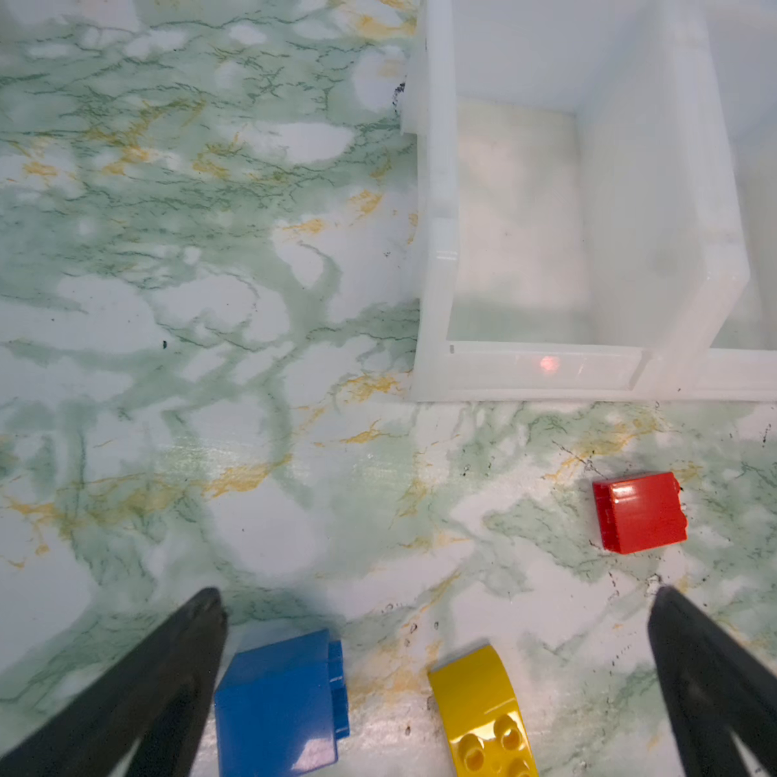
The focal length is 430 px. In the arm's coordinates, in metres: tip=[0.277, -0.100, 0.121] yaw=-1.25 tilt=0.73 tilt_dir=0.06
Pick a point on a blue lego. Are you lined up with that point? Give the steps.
Blue lego: at (280, 700)
Going straight down, the gripper lands at: (372, 539)
Gap right in the image ≈ -0.034 m
Gap up in the image ≈ -0.046 m
Image right, in the arm's axes = (cos(yaw), sin(yaw)) = (cos(-1.25), sin(-1.25)) = (0.315, -0.949)
Image up, in the arm's axes = (-sin(yaw), cos(yaw)) = (0.949, 0.315)
Move = gap right · image right + gap up · image up = -0.034 · (0.315, -0.949) + (-0.046) · (0.949, 0.315) = (-0.054, 0.018) m
New position = tip + move = (0.277, -0.100) + (-0.054, 0.018) = (0.223, -0.082) m
Distance to move = √((-0.054)² + 0.018²) = 0.057 m
Lined up (within 0.02 m)? 0.057 ≥ 0.02, so no
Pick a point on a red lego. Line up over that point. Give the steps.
Red lego: at (643, 522)
Going straight down, the gripper lands at: (372, 539)
Gap right in the image ≈ 0.132 m
Gap up in the image ≈ 0.006 m
Image right, in the arm's axes = (cos(yaw), sin(yaw)) = (cos(-1.25), sin(-1.25)) = (0.315, -0.949)
Image up, in the arm's axes = (-sin(yaw), cos(yaw)) = (0.949, 0.315)
Move = gap right · image right + gap up · image up = 0.132 · (0.315, -0.949) + 0.006 · (0.949, 0.315) = (0.047, -0.123) m
New position = tip + move = (0.277, -0.100) + (0.047, -0.123) = (0.324, -0.223) m
Distance to move = √(0.047² + (-0.123)²) = 0.132 m
Lined up before moving (within 0.02 m)? 0.132 ≥ 0.02, so no
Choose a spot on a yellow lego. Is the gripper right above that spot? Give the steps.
Yellow lego: at (483, 724)
Going straight down, the gripper lands at: (372, 539)
Gap right in the image ≈ 0.045 m
Gap up in the image ≈ -0.067 m
Image right, in the arm's axes = (cos(yaw), sin(yaw)) = (cos(-1.25), sin(-1.25)) = (0.315, -0.949)
Image up, in the arm's axes = (-sin(yaw), cos(yaw)) = (0.949, 0.315)
Move = gap right · image right + gap up · image up = 0.045 · (0.315, -0.949) + (-0.067) · (0.949, 0.315) = (-0.049, -0.064) m
New position = tip + move = (0.277, -0.100) + (-0.049, -0.064) = (0.228, -0.164) m
Distance to move = √((-0.049)² + (-0.064)²) = 0.081 m
Lined up (within 0.02 m)? 0.081 ≥ 0.02, so no
